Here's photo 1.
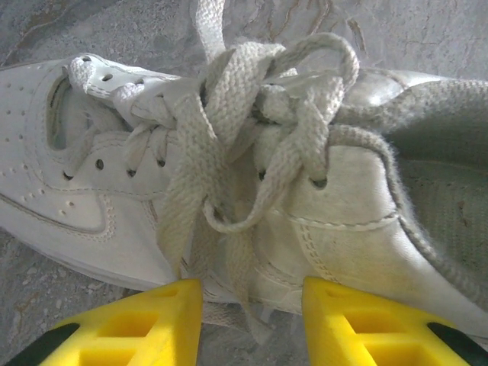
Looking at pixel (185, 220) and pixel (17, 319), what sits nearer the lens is pixel (185, 220).
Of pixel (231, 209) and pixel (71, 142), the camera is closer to pixel (231, 209).
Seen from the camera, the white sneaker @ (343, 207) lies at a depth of 0.062 m.
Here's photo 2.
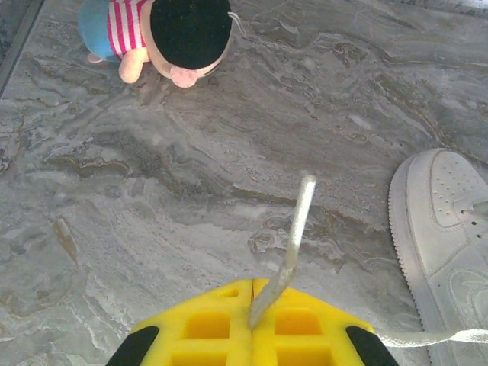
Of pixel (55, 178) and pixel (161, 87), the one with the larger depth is pixel (161, 87).
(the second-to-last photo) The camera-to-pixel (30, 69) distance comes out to 0.123 m.
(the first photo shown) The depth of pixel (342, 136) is 0.059 m.
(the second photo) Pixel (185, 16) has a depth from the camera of 0.322 m.
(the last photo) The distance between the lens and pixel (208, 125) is 0.363 m.
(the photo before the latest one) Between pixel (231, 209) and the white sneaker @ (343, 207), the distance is 0.027 m.
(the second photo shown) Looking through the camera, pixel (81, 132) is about 0.338 m away.
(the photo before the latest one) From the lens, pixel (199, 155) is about 0.067 m away.
